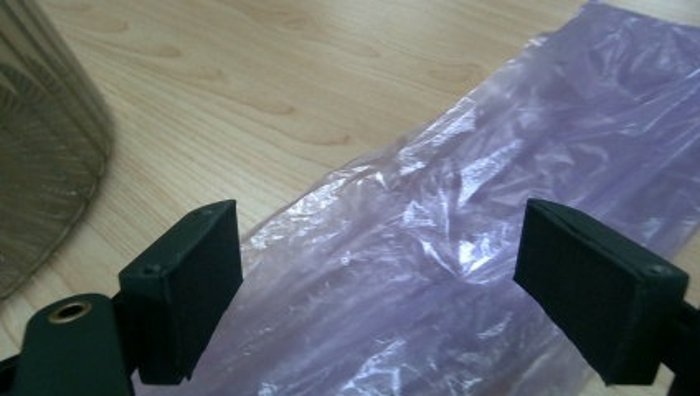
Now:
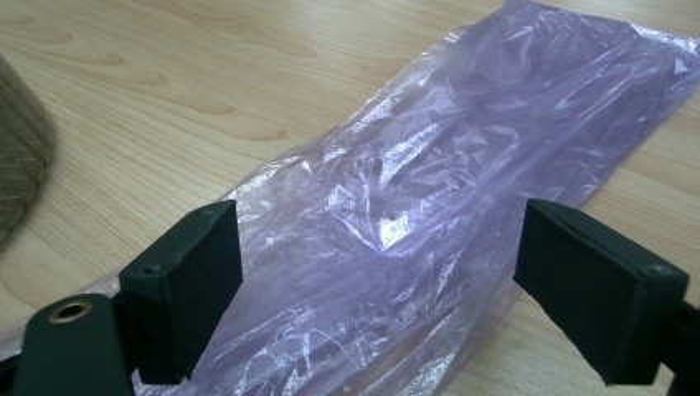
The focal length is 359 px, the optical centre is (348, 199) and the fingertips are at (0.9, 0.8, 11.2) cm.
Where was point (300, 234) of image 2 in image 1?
[376, 253]
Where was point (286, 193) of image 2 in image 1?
[358, 207]
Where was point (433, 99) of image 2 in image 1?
[518, 112]
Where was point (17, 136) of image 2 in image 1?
[80, 126]
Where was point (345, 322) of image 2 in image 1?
[434, 357]
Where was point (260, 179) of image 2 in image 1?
[328, 187]
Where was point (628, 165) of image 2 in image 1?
out of view
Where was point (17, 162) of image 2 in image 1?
[79, 155]
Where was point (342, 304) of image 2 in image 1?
[427, 335]
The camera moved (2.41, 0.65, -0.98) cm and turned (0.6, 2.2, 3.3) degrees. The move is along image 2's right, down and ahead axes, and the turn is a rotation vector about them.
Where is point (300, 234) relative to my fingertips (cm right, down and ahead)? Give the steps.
Same point in image 1: (376, 253)
Lens distortion: small
With the camera's turn undone = (376, 253) rotated by (-0.6, -2.2, -3.3) degrees = (365, 255)
Disparity in x = 365 - 300 = 65 px
Pixels from centre = 365 - 348 = 17 px
Depth = (focal length · move right - pixels from centre · move ahead) / disparity = (359 · 2.41 - 17 · (-0.98)) / 65 = (865.19 - (-16.66)) / 65 = 881.85 / 65 = 13.6 cm
Right of the camera = (x - centre x) · depth / focal length = (300 - 348) · 13.6 / 359 = -1.8 cm
Down from the camera = (y - centre y) · depth / focal length = (234 - 199) · 13.6 / 359 = 1.3 cm
Offset = (right, down, depth) - fingertips = (-1.8, 1.3, 13.6) - (0.9, 0.8, 11.2) = (-2.7, 0.5, 2.4) cm
Between the fingers? no
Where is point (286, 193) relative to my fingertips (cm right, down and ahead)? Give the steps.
Same point in image 1: (358, 207)
Lens distortion: small
With the camera's turn undone = (358, 207) rotated by (-0.6, -2.2, -3.3) degrees = (345, 211)
Disparity in x = 345 - 286 = 59 px
Pixels from centre = 345 - 348 = -3 px
Depth = (focal length · move right - pixels from centre · move ahead) / disparity = (359 · 2.41 - (-3) · (-0.98)) / 59 = (865.19 - 2.94) / 59 = 862.25 / 59 = 14.6 cm
Right of the camera = (x - centre x) · depth / focal length = (286 - 348) · 14.6 / 359 = -2.5 cm
Down from the camera = (y - centre y) · depth / focal length = (193 - 199) · 14.6 / 359 = -0.2 cm
Offset = (right, down, depth) - fingertips = (-2.5, -0.2, 14.6) - (0.9, 0.8, 11.2) = (-3.4, -1.0, 3.4) cm
Between the fingers? no
